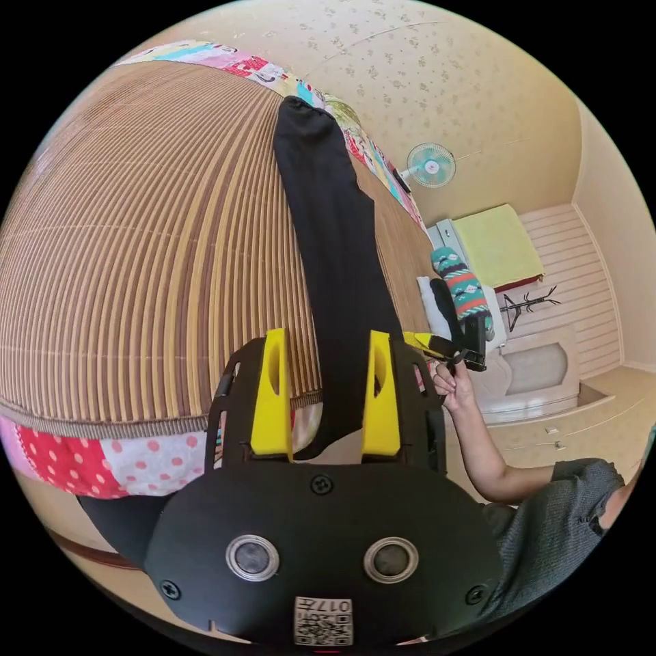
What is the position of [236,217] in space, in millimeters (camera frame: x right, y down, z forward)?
(-99, -122, 168)

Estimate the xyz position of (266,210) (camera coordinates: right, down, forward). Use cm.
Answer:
(-7.9, -15.0, 20.0)

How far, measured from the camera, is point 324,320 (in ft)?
0.765

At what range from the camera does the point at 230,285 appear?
15.2cm

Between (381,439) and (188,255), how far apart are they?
0.600ft

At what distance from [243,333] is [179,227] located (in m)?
0.114

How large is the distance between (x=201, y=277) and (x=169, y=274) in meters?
0.027

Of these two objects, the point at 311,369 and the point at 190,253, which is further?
the point at 311,369

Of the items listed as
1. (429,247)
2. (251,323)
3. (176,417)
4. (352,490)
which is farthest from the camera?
(429,247)

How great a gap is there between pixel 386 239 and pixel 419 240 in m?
0.540

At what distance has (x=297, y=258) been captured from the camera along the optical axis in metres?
0.225

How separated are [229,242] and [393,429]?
19.6cm

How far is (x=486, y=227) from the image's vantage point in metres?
1.590

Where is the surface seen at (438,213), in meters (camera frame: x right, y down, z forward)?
(1.243, -1.387, 1.757)

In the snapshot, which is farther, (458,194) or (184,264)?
(458,194)

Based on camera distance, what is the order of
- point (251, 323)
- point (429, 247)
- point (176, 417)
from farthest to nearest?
1. point (429, 247)
2. point (251, 323)
3. point (176, 417)

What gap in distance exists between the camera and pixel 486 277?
1.657 metres

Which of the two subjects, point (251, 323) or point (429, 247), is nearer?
point (251, 323)

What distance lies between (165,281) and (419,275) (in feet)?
2.543

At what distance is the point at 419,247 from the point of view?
833 mm

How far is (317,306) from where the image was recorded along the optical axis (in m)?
0.229

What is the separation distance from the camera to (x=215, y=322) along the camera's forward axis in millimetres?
136

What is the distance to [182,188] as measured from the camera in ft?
0.406
